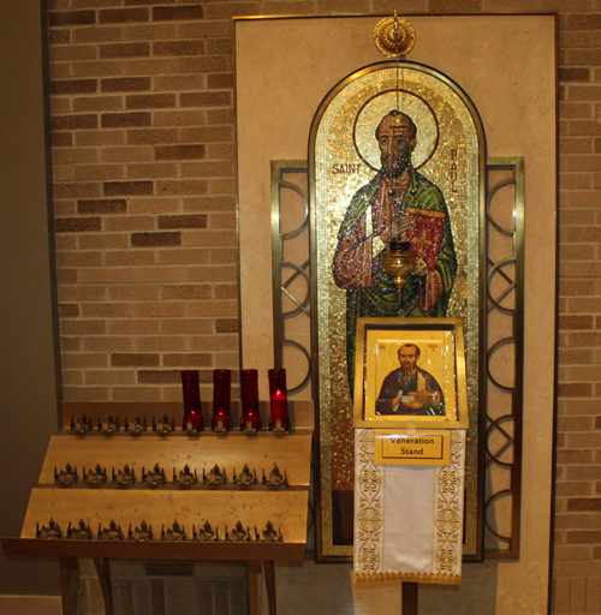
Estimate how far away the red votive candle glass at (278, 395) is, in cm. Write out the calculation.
Endpoints: (276, 368), (279, 430)
Real size ≈ 21.6 cm
Size in pixels = √((279 - 276)² + (430 - 368)²) = 62 px
Focal length ≈ 540 px
Distance = focal length · real size / size in pixels = 540 · 21.6 / 62 = 188.1 cm
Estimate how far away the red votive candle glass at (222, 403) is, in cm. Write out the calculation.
Endpoints: (222, 369), (220, 430)
Real size ≈ 21.5 cm
Size in pixels = √((222 - 220)² + (430 - 369)²) = 61 px
Distance = focal length · real size / size in pixels = 540 · 21.5 / 61 = 190.3 cm
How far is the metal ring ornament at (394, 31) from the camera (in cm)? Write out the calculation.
Endpoints: (379, 21), (409, 51)
Real size ≈ 16.0 cm
Size in pixels = √((409 - 379)² + (51 - 21)²) = 42 px
Distance = focal length · real size / size in pixels = 540 · 16.0 / 42 = 205.7 cm
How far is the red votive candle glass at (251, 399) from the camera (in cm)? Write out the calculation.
Endpoints: (249, 368), (251, 430)
Real size ≈ 21.5 cm
Size in pixels = √((251 - 249)² + (430 - 368)²) = 62 px
Distance = focal length · real size / size in pixels = 540 · 21.5 / 62 = 187.3 cm
